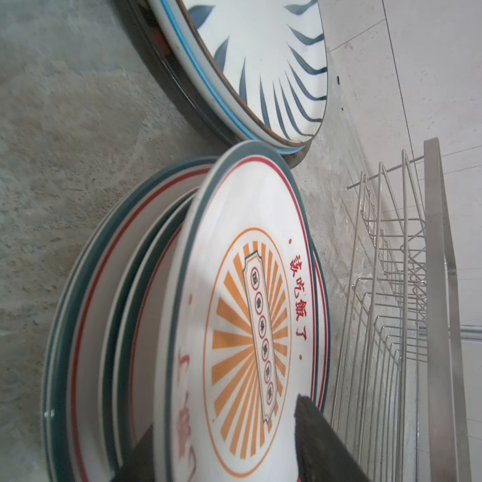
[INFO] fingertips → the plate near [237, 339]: 1.4 inches
